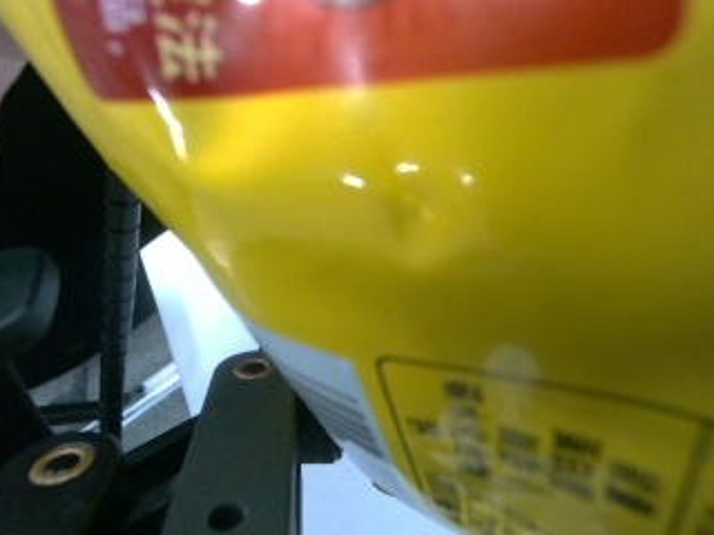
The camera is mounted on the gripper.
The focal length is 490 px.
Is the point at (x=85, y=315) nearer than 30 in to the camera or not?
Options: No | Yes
No

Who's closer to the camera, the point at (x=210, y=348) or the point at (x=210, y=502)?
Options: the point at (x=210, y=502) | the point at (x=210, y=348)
the point at (x=210, y=502)

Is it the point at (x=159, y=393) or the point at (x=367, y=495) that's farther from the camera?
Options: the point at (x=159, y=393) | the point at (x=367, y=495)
the point at (x=159, y=393)

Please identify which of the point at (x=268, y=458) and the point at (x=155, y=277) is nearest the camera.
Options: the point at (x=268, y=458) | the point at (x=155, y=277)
the point at (x=268, y=458)

